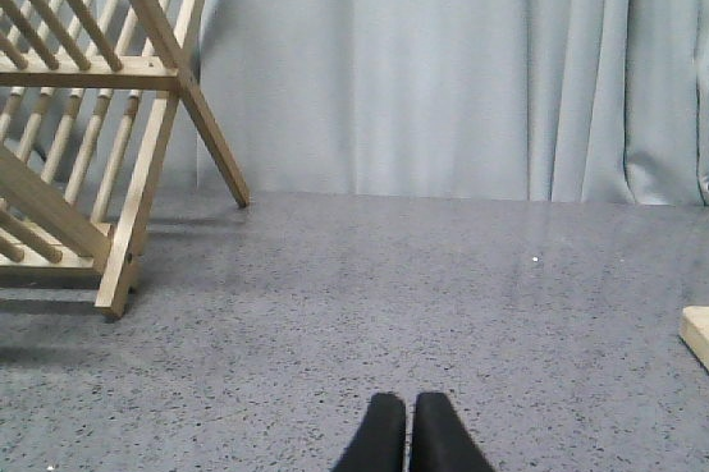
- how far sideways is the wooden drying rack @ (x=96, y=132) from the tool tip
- left by 22.3 centimetres
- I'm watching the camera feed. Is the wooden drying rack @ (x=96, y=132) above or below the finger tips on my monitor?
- above
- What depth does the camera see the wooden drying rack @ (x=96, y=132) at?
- ~46.3 centimetres
